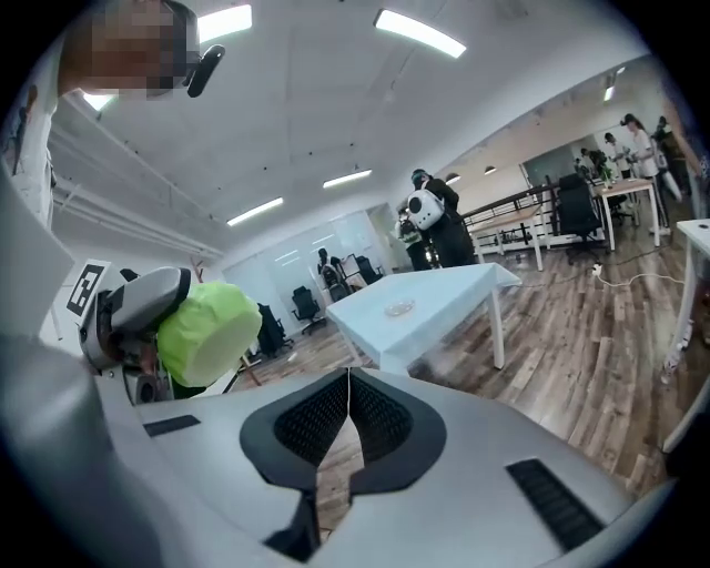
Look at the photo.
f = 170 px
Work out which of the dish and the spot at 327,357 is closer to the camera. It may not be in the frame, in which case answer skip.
the dish
